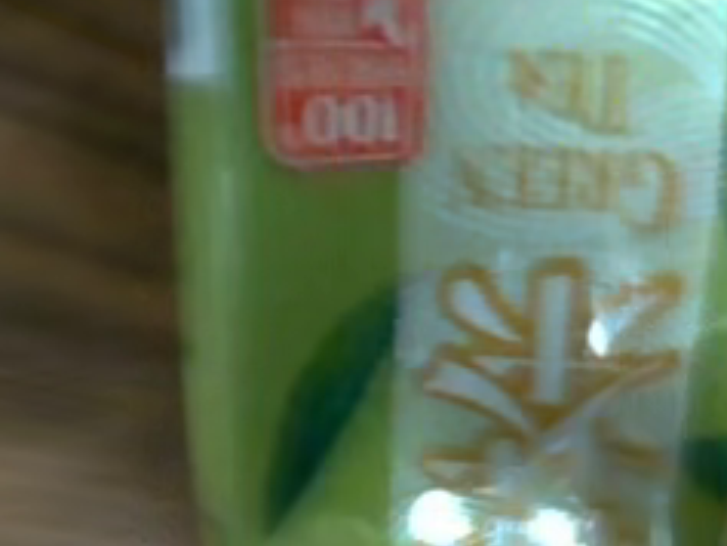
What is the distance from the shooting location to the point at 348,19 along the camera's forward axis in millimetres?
74

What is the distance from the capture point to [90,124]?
11.3cm

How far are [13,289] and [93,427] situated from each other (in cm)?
1.8

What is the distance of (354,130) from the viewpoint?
7.6cm

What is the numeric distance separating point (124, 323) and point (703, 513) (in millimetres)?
68

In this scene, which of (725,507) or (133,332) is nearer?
(725,507)

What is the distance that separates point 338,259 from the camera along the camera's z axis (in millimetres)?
79

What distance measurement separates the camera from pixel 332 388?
0.266 feet

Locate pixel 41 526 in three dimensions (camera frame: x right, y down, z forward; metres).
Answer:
(-0.037, 0.030, 0.122)

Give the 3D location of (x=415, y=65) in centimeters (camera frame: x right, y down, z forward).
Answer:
(0.4, -1.5, 7.5)

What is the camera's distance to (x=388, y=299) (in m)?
0.079

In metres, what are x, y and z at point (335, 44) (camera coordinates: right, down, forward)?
(-0.002, -0.017, 0.075)

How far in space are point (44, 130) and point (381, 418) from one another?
0.176 ft

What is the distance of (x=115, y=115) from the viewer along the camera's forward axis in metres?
0.113

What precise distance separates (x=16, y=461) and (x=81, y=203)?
0.031 metres

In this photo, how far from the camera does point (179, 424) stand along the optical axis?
12.2 centimetres

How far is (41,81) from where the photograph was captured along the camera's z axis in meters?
0.111

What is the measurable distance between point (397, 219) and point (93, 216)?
0.049m

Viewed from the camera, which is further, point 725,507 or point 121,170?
point 121,170

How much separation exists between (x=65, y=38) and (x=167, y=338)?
3.4cm
